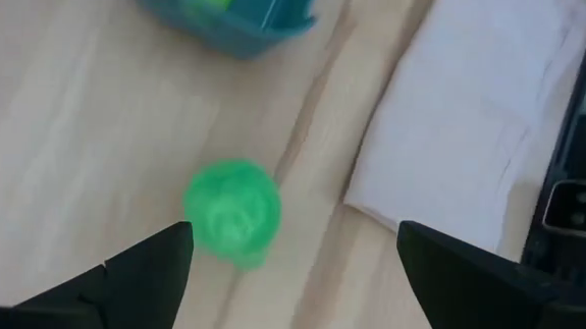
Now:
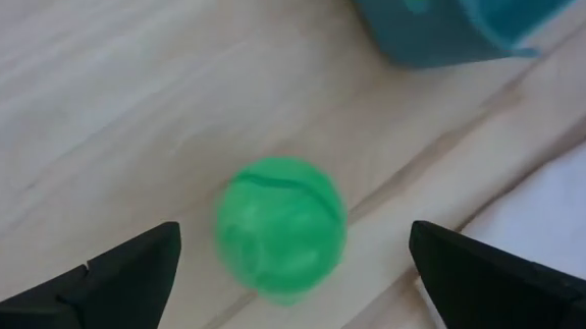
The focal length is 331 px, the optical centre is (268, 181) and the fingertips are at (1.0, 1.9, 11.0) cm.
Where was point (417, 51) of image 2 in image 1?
[242, 51]
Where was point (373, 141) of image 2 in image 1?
[261, 117]
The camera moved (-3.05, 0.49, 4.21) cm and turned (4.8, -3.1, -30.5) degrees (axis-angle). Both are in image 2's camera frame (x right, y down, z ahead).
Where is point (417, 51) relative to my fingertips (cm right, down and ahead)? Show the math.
Same point in image 1: (242, 51)
Lens distortion: small
With the camera's turn undone = (242, 51) rotated by (-4.8, 3.1, 30.5) degrees = (320, 90)
Parallax in x = 320 − 417 = -97 px
Pixels from centre = 320 − 268 = 52 px
Depth = (focal length × move right − pixels from centre × move ahead) ÷ parallax = (331 × (-3.05) − 52 × 4.21) ÷ (-97) = (-1009.55 − 218.92) ÷ (-97) = -1228.47 ÷ (-97) = 12.7 cm
Right of the camera = (x − centre x) × depth ÷ focal length = (417 − 268) × 12.7 ÷ 331 = 5.7 cm
Down from the camera = (y − centre y) × depth ÷ focal length = (51 − 181) × 12.7 ÷ 331 = -5.0 cm
Offset = (right, down, depth) − fingertips = (5.7, -5.0, 12.7) − (1.0, 1.9, 11.0) = (4.7, -6.9, 1.7) cm
Between the fingers? no
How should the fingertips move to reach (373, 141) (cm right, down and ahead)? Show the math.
Same point in image 1: (261, 117)
Lens distortion: small
With the camera's turn undone = (261, 117) rotated by (-4.8, 3.1, 30.5) degrees = (304, 154)
Parallax in x = 304 − 373 = -69 px
Pixels from centre = 304 − 268 = 36 px
Depth = (focal length × move right − pixels from centre × move ahead) ÷ parallax = (331 × (-3.05) − 36 × 4.21) ÷ (-69) = (-1009.55 − 151.56) ÷ (-69) = -1161.11 ÷ (-69) = 16.8 cm
Right of the camera = (x − centre x) × depth ÷ focal length = (373 − 268) × 16.8 ÷ 331 = 5.3 cm
Down from the camera = (y − centre y) × depth ÷ focal length = (141 − 181) × 16.8 ÷ 331 = -2.0 cm
Offset = (right, down, depth) − fingertips = (5.3, -2.0, 16.8) − (1.0, 1.9, 11.0) = (4.3, -3.9, 5.8) cm
Between the fingers? no
